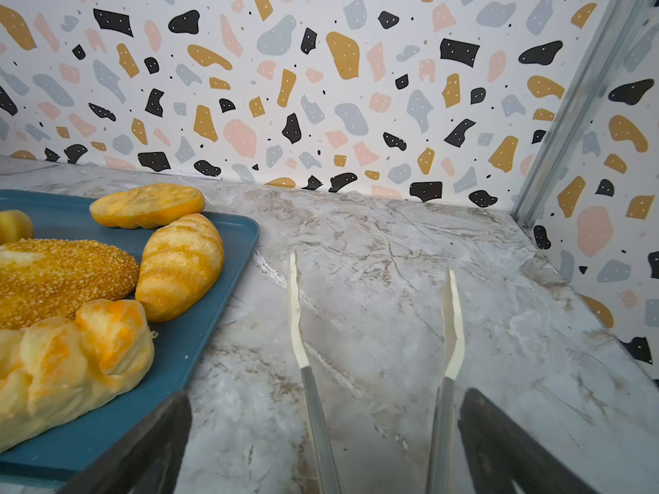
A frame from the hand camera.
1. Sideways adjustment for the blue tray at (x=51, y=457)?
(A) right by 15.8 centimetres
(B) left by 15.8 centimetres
B
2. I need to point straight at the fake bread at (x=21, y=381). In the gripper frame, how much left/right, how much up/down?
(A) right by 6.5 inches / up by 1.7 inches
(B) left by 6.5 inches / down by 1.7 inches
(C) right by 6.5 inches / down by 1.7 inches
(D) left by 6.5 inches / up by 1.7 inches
B
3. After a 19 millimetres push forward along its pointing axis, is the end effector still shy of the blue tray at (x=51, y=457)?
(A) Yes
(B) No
A
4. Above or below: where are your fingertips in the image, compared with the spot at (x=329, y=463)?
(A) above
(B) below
A
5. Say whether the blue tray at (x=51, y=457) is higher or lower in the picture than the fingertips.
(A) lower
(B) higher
A
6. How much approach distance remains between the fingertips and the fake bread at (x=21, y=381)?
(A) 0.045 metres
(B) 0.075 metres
A
